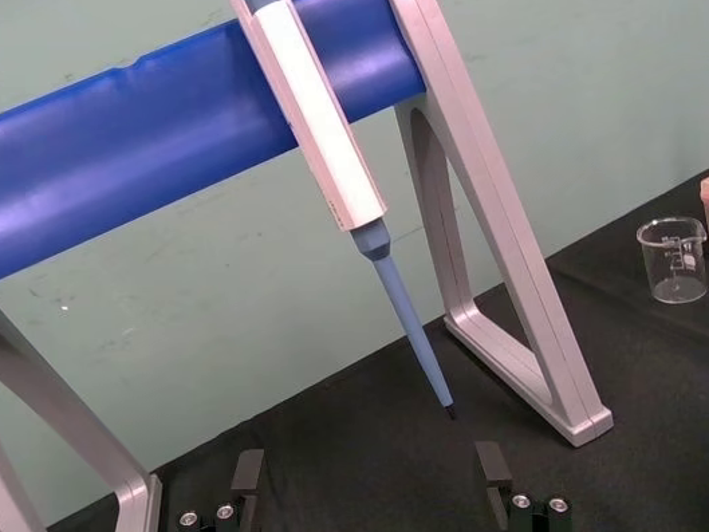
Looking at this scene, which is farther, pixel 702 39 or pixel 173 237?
pixel 702 39

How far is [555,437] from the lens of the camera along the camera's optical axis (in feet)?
0.873

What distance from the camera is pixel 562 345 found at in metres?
0.248

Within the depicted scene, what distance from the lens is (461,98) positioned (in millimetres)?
232

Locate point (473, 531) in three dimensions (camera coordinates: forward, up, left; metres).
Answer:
(0.241, -0.121, -0.054)

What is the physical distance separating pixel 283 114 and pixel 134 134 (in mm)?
64

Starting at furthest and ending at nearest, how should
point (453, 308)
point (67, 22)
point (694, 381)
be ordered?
point (67, 22), point (453, 308), point (694, 381)

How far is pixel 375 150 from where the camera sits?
63.9cm

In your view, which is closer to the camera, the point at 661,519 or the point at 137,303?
the point at 661,519

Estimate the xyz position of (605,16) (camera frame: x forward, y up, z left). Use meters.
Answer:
(0.682, 0.323, -0.324)

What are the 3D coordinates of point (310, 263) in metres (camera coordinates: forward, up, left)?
(0.652, 0.003, 0.054)

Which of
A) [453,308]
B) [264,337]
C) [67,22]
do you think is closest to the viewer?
[453,308]

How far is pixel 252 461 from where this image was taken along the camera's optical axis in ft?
0.508

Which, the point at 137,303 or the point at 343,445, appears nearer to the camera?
the point at 343,445

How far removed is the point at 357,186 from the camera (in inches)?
7.97

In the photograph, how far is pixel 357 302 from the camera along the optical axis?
68.6 centimetres

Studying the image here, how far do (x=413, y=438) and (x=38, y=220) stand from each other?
0.220m

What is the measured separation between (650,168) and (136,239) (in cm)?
71.8

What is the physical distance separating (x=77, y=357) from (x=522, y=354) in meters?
0.507

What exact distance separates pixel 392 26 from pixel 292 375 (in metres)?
0.530

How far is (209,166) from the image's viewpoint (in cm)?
23.3

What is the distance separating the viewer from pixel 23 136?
8.72 inches

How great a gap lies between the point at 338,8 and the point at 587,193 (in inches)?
24.79
